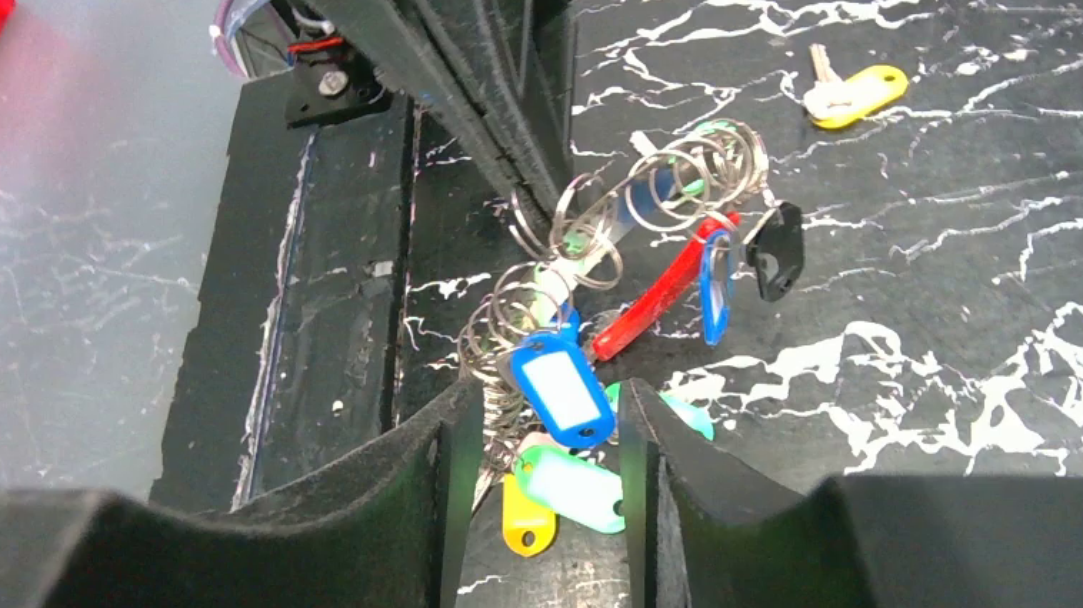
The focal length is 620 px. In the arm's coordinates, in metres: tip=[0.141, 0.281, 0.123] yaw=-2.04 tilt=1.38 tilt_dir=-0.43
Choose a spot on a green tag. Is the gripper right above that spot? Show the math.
Green tag: pixel (567, 483)
Where the gripper would land: (613, 487)
Offset right in the image ~ -0.017 m
Offset up in the image ~ 0.002 m
Image right, in the arm's axes = (cos(yaw), sin(yaw)) = (cos(-2.04), sin(-2.04)) = (-0.452, -0.892)
Image up, in the arm's axes = (-sin(yaw), cos(yaw)) = (0.892, -0.452)
Move = offset right * image right + offset up * image up = -0.017 * (-0.452, -0.892) + 0.002 * (0.892, -0.452) = (0.009, 0.014) m
New position = tip + move = (0.141, 0.281) + (0.009, 0.014) = (0.150, 0.295) m
Distance to move = sqrt(0.009**2 + 0.014**2) = 0.017 m
Lined up (within 0.02 m)? 0.017 < 0.02, so yes
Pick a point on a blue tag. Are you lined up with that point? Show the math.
Blue tag: pixel (550, 368)
Where the gripper would land: (613, 487)
Offset right in the image ~ -0.006 m
Offset up in the image ~ 0.019 m
Image right, in the arm's axes = (cos(yaw), sin(yaw)) = (cos(-2.04), sin(-2.04)) = (-0.452, -0.892)
Image up, in the arm's axes = (-sin(yaw), cos(yaw)) = (0.892, -0.452)
Move = offset right * image right + offset up * image up = -0.006 * (-0.452, -0.892) + 0.019 * (0.892, -0.452) = (0.020, -0.003) m
New position = tip + move = (0.141, 0.281) + (0.020, -0.003) = (0.161, 0.278) m
Distance to move = sqrt(0.020**2 + (-0.003)**2) = 0.02022 m
Lined up (within 0.02 m)? 0.02022 >= 0.02, so no
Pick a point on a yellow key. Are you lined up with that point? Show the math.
Yellow key: pixel (530, 521)
Where the gripper would land: (613, 487)
Offset right in the image ~ -0.033 m
Offset up in the image ~ -0.010 m
Image right, in the arm's axes = (cos(yaw), sin(yaw)) = (cos(-2.04), sin(-2.04)) = (-0.452, -0.892)
Image up, in the arm's axes = (-sin(yaw), cos(yaw)) = (0.892, -0.452)
Move = offset right * image right + offset up * image up = -0.033 * (-0.452, -0.892) + (-0.010) * (0.892, -0.452) = (0.006, 0.034) m
New position = tip + move = (0.141, 0.281) + (0.006, 0.034) = (0.147, 0.315) m
Distance to move = sqrt(0.006**2 + 0.034**2) = 0.035 m
Lined up (within 0.02 m)? 0.035 >= 0.02, so no
